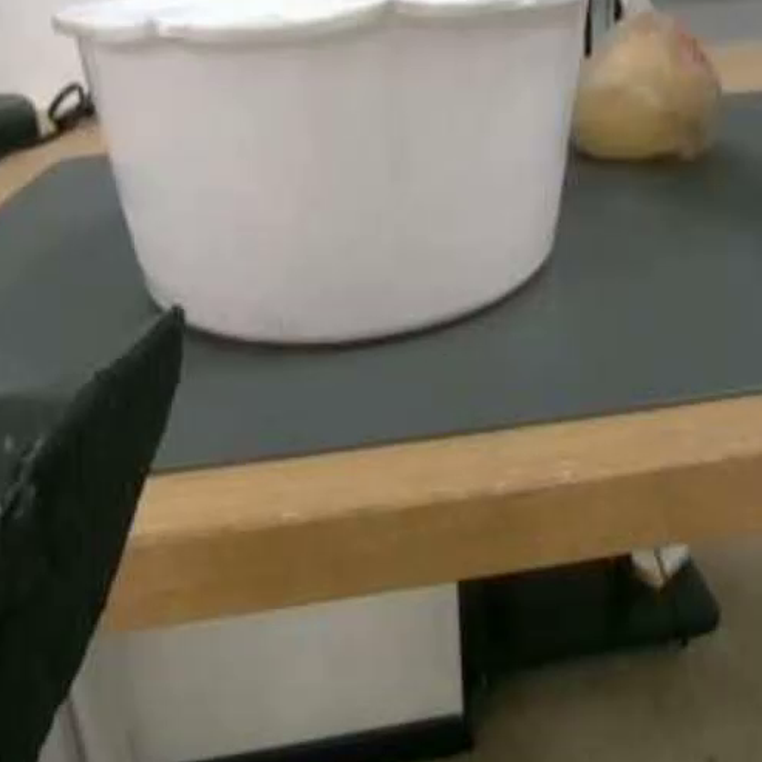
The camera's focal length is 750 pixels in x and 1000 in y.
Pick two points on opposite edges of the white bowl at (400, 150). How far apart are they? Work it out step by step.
True size ≈ 18.1 cm
Edges: (116, 181), (568, 132)
Size in pixels = √((568 − 116)² + (181 − 132)²) = 455 px
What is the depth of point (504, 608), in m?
1.271
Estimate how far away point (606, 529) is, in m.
0.238
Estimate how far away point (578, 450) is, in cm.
24.2
